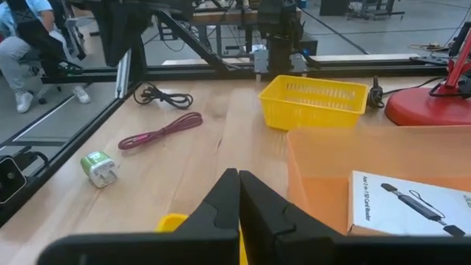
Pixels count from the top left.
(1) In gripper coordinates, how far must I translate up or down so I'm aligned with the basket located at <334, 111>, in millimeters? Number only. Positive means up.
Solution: -30
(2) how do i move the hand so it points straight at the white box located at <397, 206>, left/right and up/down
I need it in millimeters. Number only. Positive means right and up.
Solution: (168, -95)
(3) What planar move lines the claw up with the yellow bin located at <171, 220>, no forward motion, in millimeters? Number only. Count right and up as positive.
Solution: (-50, -78)
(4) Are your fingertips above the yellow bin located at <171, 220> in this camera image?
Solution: yes
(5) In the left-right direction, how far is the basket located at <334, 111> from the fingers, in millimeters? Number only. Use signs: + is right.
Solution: 149
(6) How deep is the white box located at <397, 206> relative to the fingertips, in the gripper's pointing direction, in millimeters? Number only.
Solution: 123
